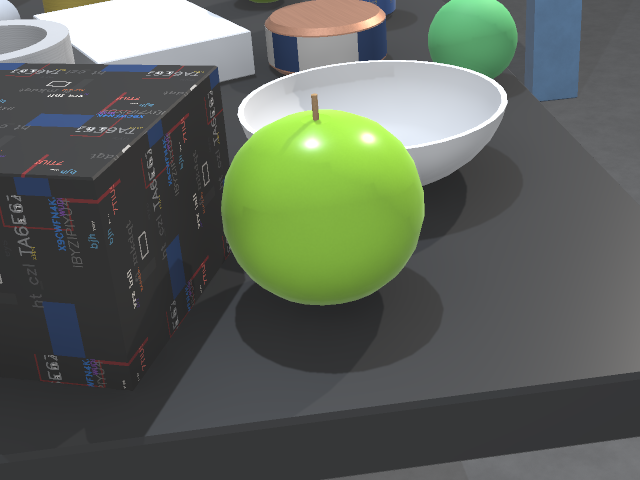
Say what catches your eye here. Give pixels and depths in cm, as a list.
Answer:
- ball [473,36]: 61.8 cm
- box [156,36]: 69.5 cm

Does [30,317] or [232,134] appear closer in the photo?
[30,317]

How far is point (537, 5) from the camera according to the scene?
3078mm

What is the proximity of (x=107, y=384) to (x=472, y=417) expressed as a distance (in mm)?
135

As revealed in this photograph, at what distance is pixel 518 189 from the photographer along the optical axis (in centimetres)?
50.8

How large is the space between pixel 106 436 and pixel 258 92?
252mm

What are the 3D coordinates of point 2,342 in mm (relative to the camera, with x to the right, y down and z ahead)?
(-120, 39, 380)

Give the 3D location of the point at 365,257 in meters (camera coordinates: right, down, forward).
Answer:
(0.017, 0.007, 0.384)

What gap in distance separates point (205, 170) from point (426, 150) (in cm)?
10.5

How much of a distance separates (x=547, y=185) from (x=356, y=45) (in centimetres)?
21.7

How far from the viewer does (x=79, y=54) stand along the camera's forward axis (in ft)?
2.237

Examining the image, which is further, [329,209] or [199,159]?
[199,159]

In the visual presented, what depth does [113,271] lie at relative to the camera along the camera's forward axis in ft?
1.159

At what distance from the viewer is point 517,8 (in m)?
4.237

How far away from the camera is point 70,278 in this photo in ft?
1.173

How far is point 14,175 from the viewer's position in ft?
1.127

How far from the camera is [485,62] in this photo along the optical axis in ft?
2.052

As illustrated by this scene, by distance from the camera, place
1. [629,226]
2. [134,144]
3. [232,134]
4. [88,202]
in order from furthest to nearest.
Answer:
[232,134] > [629,226] > [134,144] > [88,202]
